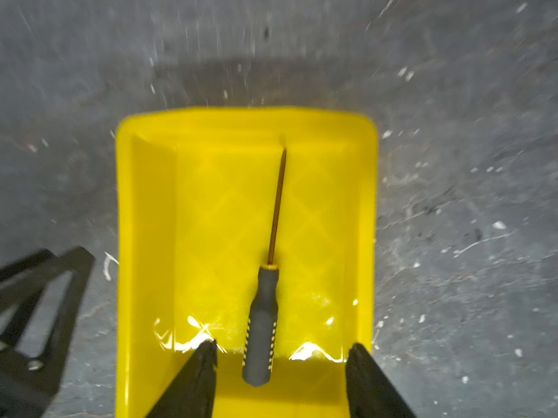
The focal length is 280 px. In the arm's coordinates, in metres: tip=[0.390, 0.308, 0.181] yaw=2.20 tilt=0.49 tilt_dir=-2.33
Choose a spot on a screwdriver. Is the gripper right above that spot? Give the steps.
Screwdriver: pixel (267, 287)
Spot straight below the gripper: (299, 256)
Error right in the image ≈ -0.028 m
Error up in the image ≈ -0.023 m
Image right, in the arm's axes = (cos(yaw), sin(yaw)) = (cos(2.20), sin(2.20)) = (-0.589, 0.808)
Image up, in the arm's axes = (-sin(yaw), cos(yaw)) = (-0.808, -0.589)
Move = error right · image right + error up · image up = -0.028 · (-0.589, 0.808) + (-0.023) · (-0.808, -0.589) = (0.035, -0.009) m
New position = tip + move = (0.390, 0.308) + (0.035, -0.009) = (0.425, 0.299) m
Distance to move = √(0.035² + (-0.009)²) = 0.036 m
Lined up (within 0.02 m)? 0.036 ≥ 0.02, so no
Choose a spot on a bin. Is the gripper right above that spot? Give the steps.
Bin: pixel (146, 226)
Spot straight below the gripper: (299, 256)
Error right in the image ≈ -0.115 m
Error up in the image ≈ 0.031 m
Image right, in the arm's axes = (cos(yaw), sin(yaw)) = (cos(2.20), sin(2.20)) = (-0.589, 0.808)
Image up, in the arm's axes = (-sin(yaw), cos(yaw)) = (-0.808, -0.589)
Move = error right · image right + error up · image up = -0.115 · (-0.589, 0.808) + 0.031 · (-0.808, -0.589) = (0.043, -0.111) m
New position = tip + move = (0.390, 0.308) + (0.043, -0.111) = (0.433, 0.197) m
Distance to move = √(0.043² + (-0.111)²) = 0.119 m
Lined up (within 0.02 m)? 0.119 ≥ 0.02, so no
